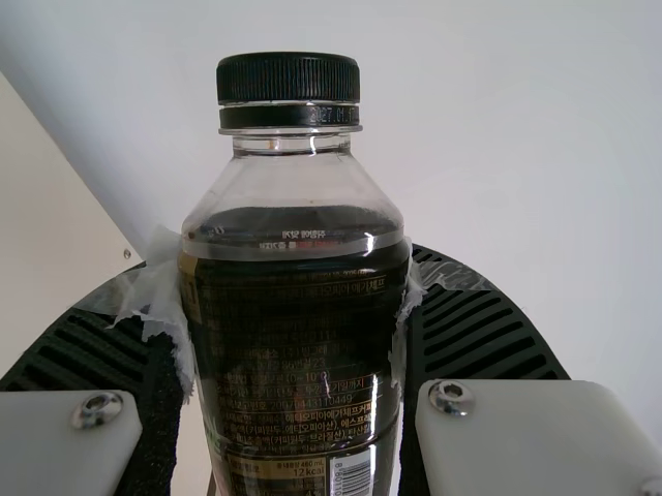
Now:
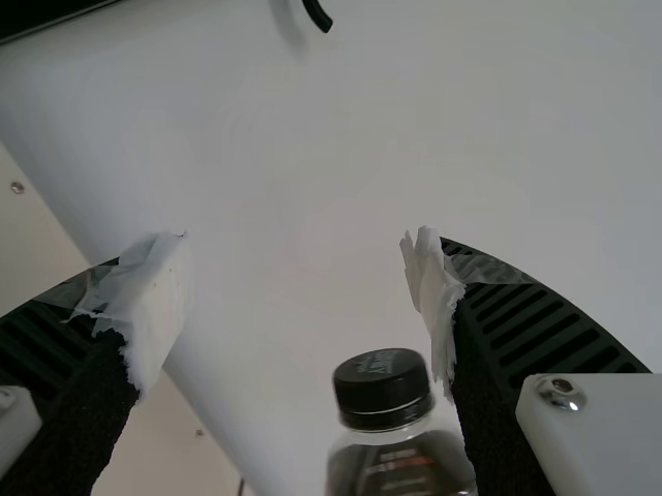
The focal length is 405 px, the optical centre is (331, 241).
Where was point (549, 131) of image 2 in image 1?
out of view
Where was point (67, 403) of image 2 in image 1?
on the gripper
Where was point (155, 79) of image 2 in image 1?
out of view
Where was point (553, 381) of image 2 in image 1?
on the gripper
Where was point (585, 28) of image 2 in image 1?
out of view
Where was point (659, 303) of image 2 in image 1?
[634, 170]
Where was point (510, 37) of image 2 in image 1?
out of view
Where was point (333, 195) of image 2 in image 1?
out of view
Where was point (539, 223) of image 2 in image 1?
[542, 55]
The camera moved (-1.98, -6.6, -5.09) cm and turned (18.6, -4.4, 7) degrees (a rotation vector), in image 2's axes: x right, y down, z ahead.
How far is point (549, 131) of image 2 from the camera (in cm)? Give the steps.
In image 1: out of view, so can't triangulate
Estimated depth ≈ 49.4 cm
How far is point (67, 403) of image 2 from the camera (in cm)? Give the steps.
In image 1: it moves with the camera, so can't triangulate
Estimated depth ≈ 7.3 cm
